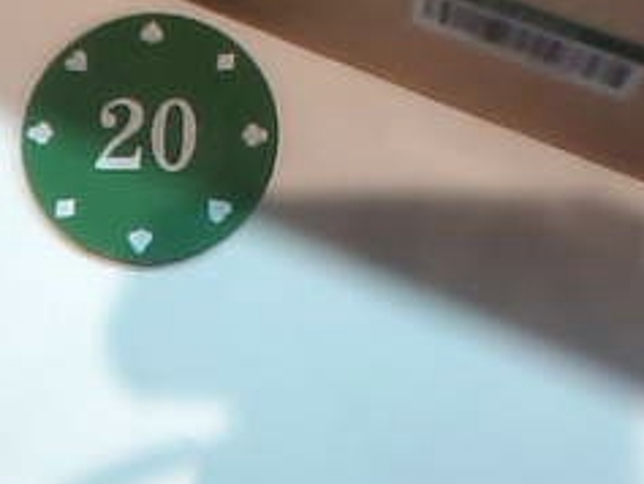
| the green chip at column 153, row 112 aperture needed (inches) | 1.5 |
